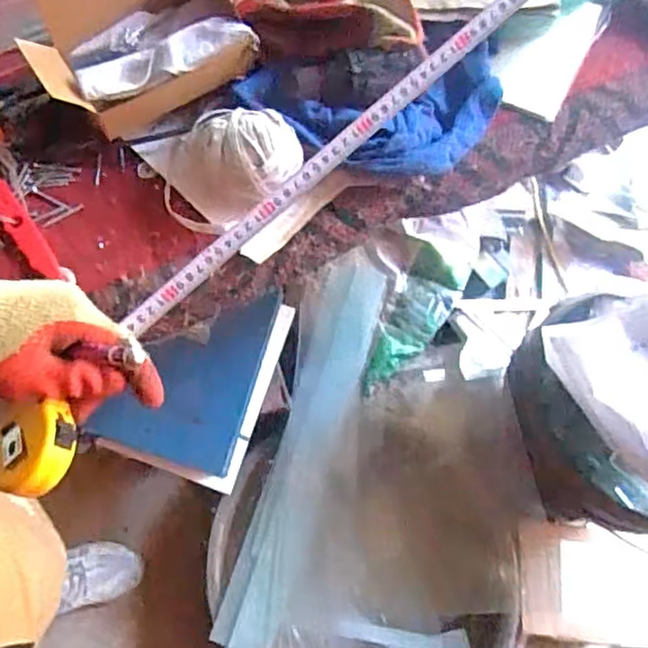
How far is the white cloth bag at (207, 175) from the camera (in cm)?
64.7
